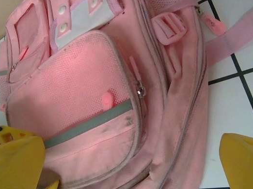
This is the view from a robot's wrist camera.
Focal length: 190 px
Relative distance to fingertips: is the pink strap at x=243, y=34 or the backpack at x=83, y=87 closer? the backpack
